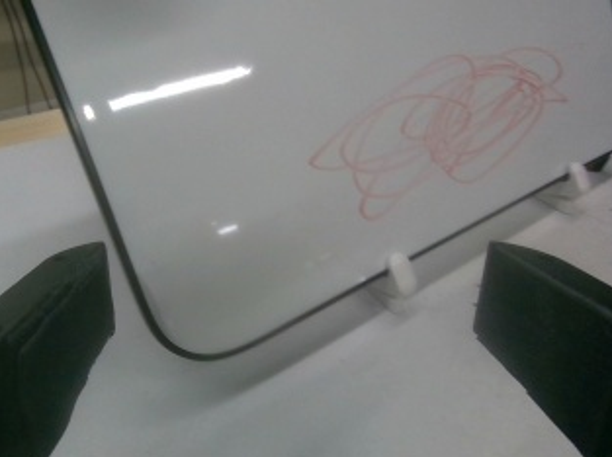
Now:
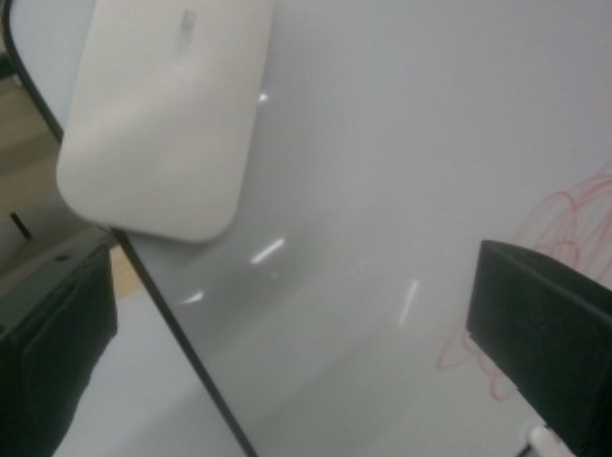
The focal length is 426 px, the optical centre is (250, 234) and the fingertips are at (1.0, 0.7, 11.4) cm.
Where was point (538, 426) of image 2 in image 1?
[399, 253]
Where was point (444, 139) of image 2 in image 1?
out of view
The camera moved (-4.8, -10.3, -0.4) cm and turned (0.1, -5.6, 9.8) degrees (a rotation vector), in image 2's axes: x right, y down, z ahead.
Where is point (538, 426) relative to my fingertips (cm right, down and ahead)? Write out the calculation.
In image 1: (399, 253)
Lens distortion: small
Corrected for the turn = (399, 253) rotated by (-0.1, 5.6, -9.8) degrees = (449, 224)
Shift in y = 224 - 426 = -202 px
Pixels from centre = 224 - 234 = -10 px
Depth = (focal length * move down - pixels from centre * move ahead) / shift = (426 * (-10.3) - (-10) * (-0.4)) / (-202) = (-4387.8 - 4) / (-202) = -4391.8 / (-202) = 21.7 cm
Right of the camera ~ 14.9 cm
Down from the camera ~ 9.9 cm
Offset = (right, down, depth) - fingertips = (14.9, 9.9, 21.7) - (1.0, 0.7, 11.4) = (13.9, 9.2, 10.3) cm
Between the fingers? no
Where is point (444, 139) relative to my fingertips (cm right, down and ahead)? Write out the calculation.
In image 1: out of view, so can't triangulate
Depth ~ 22.1 cm
Right of the camera = (x - centre x) * depth / focal length = (444 - 250) * 22.1 / 426 = 10.1 cm
Down from the camera = (y - centre y) * depth / focal length = (139 - 234) * 22.1 / 426 = -4.9 cm
Offset = (right, down, depth) - fingertips = (10.1, -4.9, 22.1) - (1.0, 0.7, 11.4) = (9.1, -5.6, 10.7) cm
Between the fingers? no
